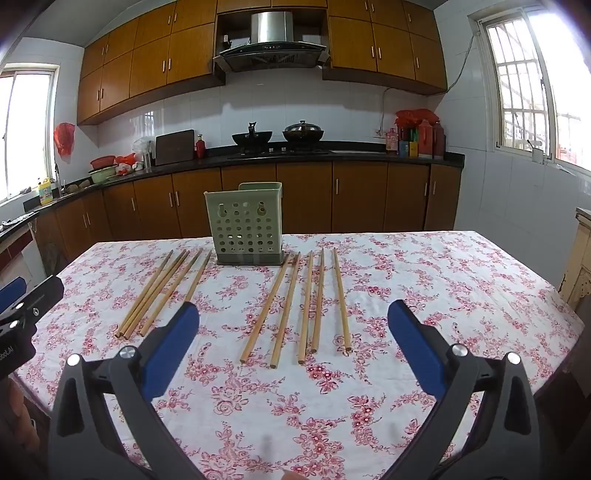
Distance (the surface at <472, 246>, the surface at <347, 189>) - 3.7 ft.
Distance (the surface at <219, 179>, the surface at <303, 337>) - 4.6 ft.
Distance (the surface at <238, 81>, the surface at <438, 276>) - 7.0 ft.
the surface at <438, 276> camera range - 1.2 ft.
